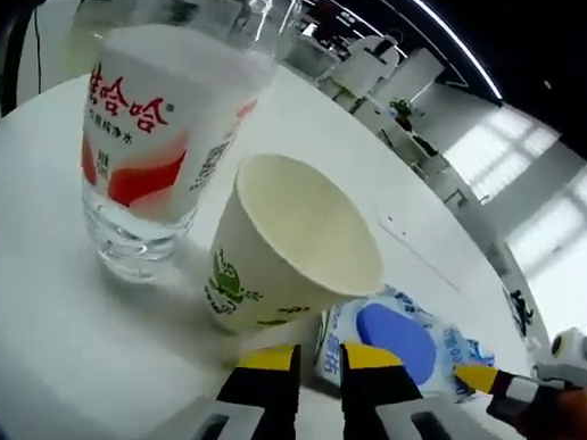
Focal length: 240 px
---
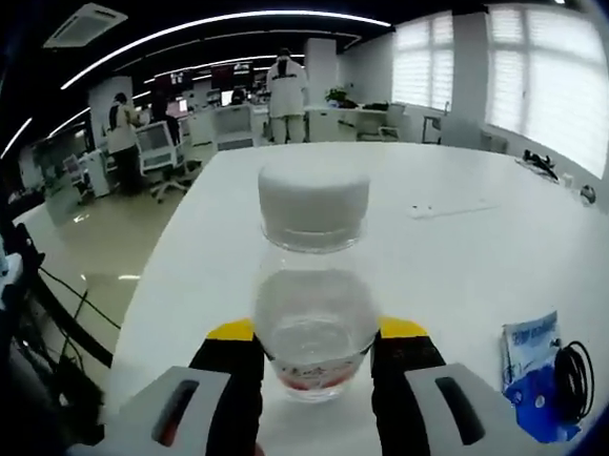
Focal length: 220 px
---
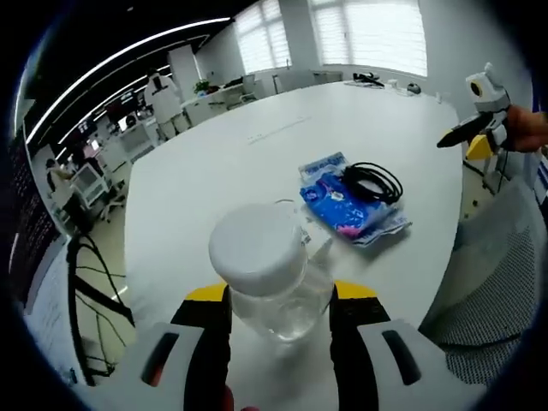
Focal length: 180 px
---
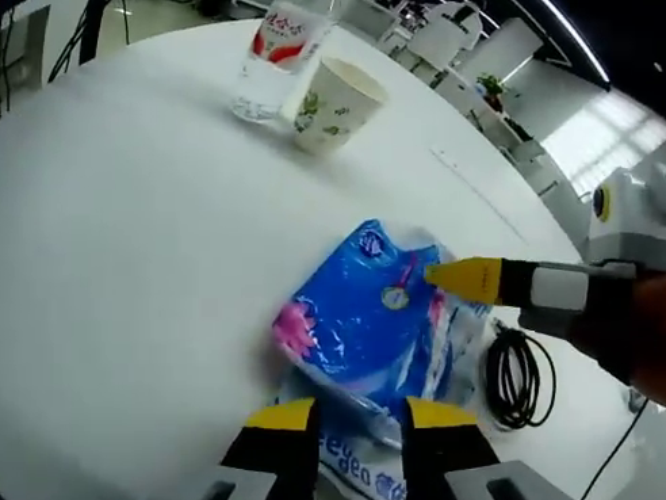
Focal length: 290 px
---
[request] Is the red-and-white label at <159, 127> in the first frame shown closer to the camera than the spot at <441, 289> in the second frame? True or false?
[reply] True.
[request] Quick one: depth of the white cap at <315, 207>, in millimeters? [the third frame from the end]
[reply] Approx. 57 mm.
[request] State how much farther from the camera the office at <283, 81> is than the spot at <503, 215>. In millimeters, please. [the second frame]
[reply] Approx. 1758 mm.
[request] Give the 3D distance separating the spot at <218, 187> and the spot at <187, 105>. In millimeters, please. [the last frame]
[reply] Approx. 112 mm.
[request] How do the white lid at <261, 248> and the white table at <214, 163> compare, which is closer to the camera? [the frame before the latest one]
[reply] The white lid.
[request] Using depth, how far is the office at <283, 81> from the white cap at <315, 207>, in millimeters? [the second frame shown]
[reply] Approx. 2651 mm.
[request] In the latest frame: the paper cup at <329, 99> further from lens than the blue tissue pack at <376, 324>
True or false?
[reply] True.
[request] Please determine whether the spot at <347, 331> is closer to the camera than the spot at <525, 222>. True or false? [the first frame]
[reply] True.
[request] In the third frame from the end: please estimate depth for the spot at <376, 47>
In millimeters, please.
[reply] Approx. 3711 mm.
